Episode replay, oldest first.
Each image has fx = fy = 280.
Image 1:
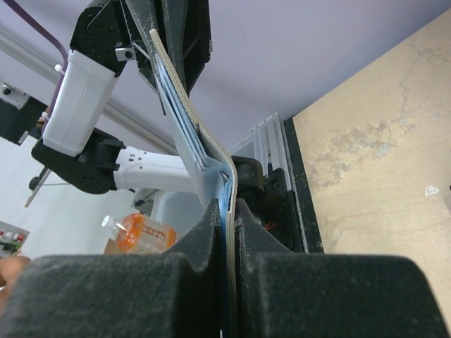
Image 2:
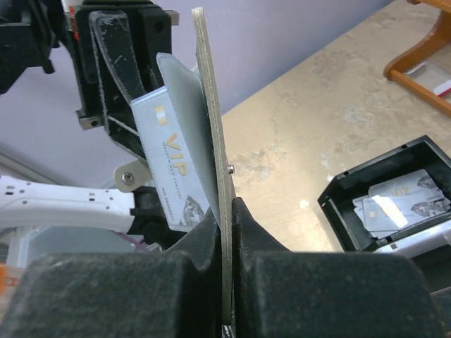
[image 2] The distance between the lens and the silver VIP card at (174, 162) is 17.4 cm.
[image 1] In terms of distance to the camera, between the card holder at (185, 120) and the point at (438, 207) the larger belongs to the point at (438, 207).
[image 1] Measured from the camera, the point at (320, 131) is 61.3 cm away.
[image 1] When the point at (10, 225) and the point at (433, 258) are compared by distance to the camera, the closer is the point at (433, 258).
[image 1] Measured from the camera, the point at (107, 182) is 45.8 cm away.
